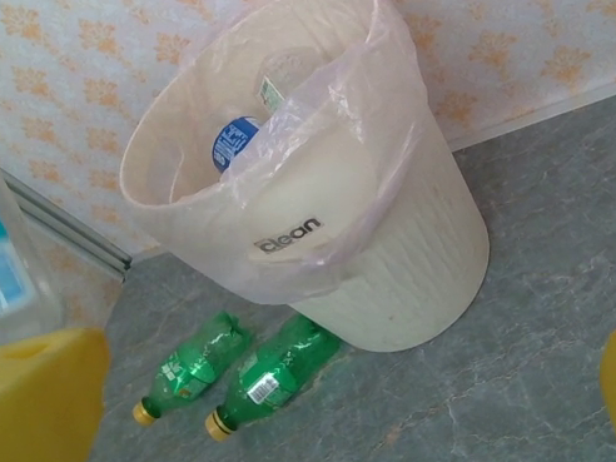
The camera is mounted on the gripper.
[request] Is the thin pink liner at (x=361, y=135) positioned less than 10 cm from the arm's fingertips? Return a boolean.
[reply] false
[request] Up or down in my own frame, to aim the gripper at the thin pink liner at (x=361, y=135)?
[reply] down
